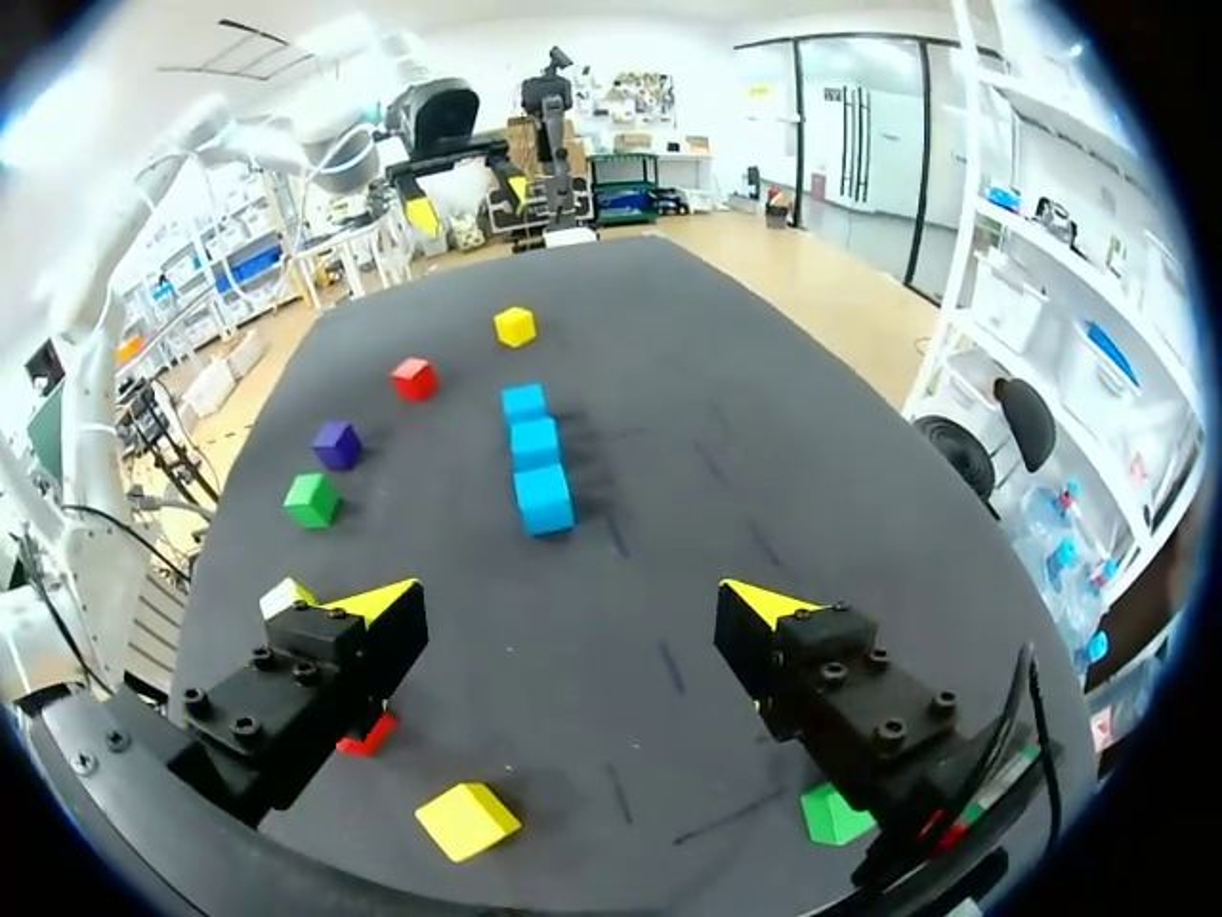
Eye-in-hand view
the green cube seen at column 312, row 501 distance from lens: 0.247 m
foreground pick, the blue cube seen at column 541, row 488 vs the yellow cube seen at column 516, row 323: The blue cube
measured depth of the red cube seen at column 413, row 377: 0.351 m
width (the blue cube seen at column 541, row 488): 0.030 m
